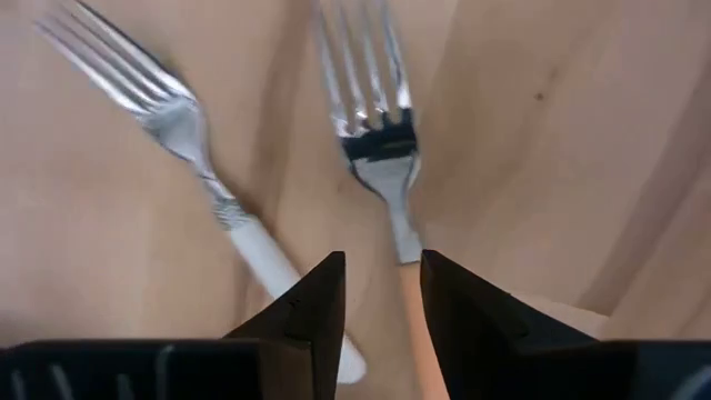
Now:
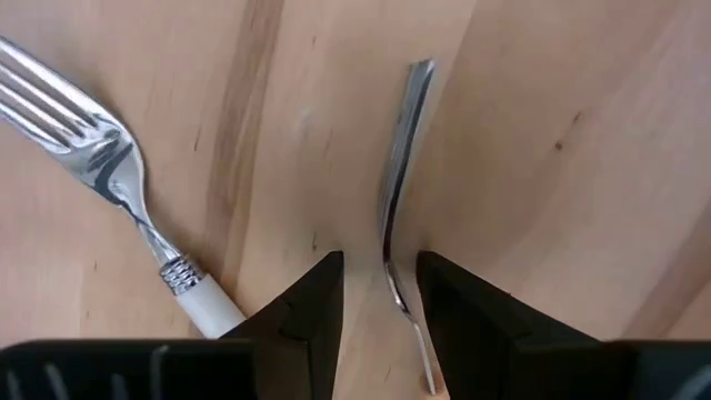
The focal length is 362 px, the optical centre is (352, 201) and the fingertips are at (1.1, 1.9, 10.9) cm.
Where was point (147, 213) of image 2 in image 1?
[206, 165]
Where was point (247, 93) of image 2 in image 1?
[288, 58]
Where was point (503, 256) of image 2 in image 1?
[495, 197]
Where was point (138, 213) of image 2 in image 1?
[200, 166]
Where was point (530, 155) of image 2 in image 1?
[516, 105]
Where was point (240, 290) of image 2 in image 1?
[279, 227]
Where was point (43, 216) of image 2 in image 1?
[124, 170]
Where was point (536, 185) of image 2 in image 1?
[522, 130]
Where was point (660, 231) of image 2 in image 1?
[628, 168]
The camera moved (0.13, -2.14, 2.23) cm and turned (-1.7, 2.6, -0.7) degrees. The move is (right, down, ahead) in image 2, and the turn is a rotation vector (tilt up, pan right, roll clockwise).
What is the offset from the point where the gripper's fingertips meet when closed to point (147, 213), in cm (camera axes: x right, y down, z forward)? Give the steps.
In image 1: (206, 165)
Lens distortion: small
With the camera's turn undone = (206, 165) rotated by (1.7, -2.6, 0.7) degrees = (187, 151)
Shift in y = 151 − 213 = -62 px
Pixels from centre = 151 − 201 = -50 px
Depth = (focal length × move down − pixels from centre × move ahead) ÷ shift = (362 × (-2.14) − (-50) × 2.23) ÷ (-62) = (-774.68 − (-111.5)) ÷ (-62) = -663.18 ÷ (-62) = 10.7 cm
Right of the camera = (x − centre x) × depth ÷ focal length = (147 − 352) × 10.7 ÷ 362 = -6.1 cm
Down from the camera = (y − centre y) × depth ÷ focal length = (213 − 201) × 10.7 ÷ 362 = 0.4 cm
From the fingertips = (right, down, depth) − fingertips = (-6.1, 0.4, 10.7) − (1.1, 1.9, 10.9) = (-7.2, -1.5, -0.2) cm
Between the fingers? no
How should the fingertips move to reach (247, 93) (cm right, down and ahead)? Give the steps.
In image 1: (288, 58)
Lens distortion: small
With the camera's turn undone = (288, 58) rotated by (1.7, -2.6, 0.7) degrees = (272, 43)
Shift in y = 43 − 93 = -50 px
Pixels from centre = 43 − 201 = -158 px
Depth = (focal length × move down − pixels from centre × move ahead) ÷ shift = (362 × (-2.14) − (-158) × 2.23) ÷ (-50) = (-774.68 − (-352.34)) ÷ (-50) = -422.34 ÷ (-50) = 8.4 cm
Right of the camera = (x − centre x) × depth ÷ focal length = (247 − 352) × 8.4 ÷ 362 = -2.4 cm
Down from the camera = (y − centre y) × depth ÷ focal length = (93 − 201) × 8.4 ÷ 362 = -2.5 cm
From the fingertips = (right, down, depth) − fingertips = (-2.4, -2.5, 8.4) − (1.1, 1.9, 10.9) = (-3.5, -4.4, -2.5) cm
Between the fingers? no
